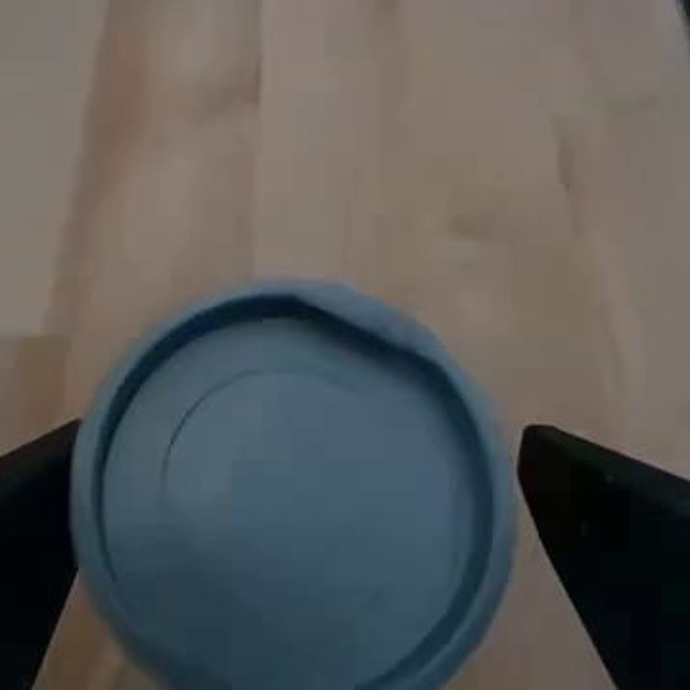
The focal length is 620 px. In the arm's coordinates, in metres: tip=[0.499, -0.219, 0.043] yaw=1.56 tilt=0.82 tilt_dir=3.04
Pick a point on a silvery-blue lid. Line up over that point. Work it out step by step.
Silvery-blue lid: at (294, 489)
Spot straight below the gripper: (324, 459)
Gap right in the image ≈ -0.008 m
Gap up in the image ≈ -0.010 m
Image right, in the arm's axes = (cos(yaw), sin(yaw)) = (cos(1.56), sin(1.56)) = (0.011, 1.000)
Image up, in the arm's axes = (-sin(yaw), cos(yaw)) = (-1.000, 0.011)
Move = gap right · image right + gap up · image up = -0.008 · (0.011, 1.000) + (-0.010) · (-1.000, 0.011) = (0.010, -0.008) m
Goal = tip + move = (0.499, -0.219) + (0.010, -0.008) = (0.509, -0.227) m
Distance to move = √(0.010² + (-0.008)²) = 0.013 m
Lined up before moving (within 0.02 m)? 0.013 < 0.02, so yes
